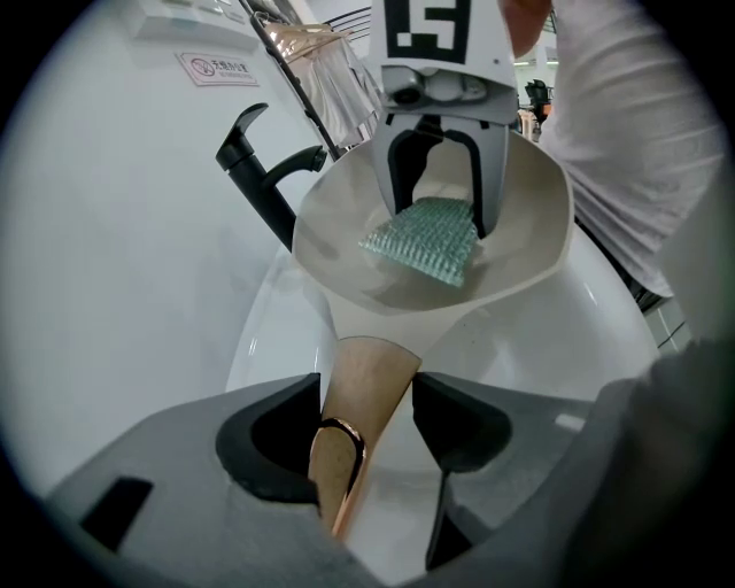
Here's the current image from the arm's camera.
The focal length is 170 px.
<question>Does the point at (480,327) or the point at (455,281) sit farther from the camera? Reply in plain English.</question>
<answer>Of the pair the point at (480,327) and the point at (455,281), the one farther out is the point at (480,327).</answer>
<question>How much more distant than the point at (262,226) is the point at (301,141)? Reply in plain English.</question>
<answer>Behind the point at (262,226), at a greater camera distance, sits the point at (301,141), by 0.130 meters.</answer>
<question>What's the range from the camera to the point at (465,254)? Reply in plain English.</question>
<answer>Relative to the camera, the point at (465,254) sits at a depth of 0.106 meters.</answer>
